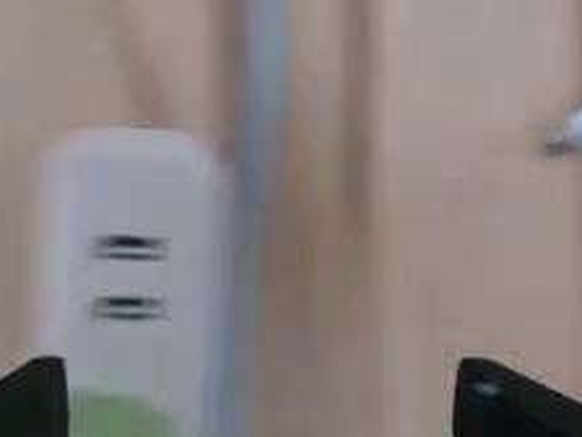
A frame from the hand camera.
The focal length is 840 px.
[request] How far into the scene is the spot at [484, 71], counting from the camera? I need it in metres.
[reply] 0.213
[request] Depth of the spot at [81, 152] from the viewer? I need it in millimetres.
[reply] 215
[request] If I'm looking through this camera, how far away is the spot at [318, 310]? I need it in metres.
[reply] 0.220
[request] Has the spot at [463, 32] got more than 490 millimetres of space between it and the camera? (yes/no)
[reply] No
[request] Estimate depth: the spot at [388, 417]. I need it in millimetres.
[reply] 222
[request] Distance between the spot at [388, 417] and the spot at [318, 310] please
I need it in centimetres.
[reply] 3.3
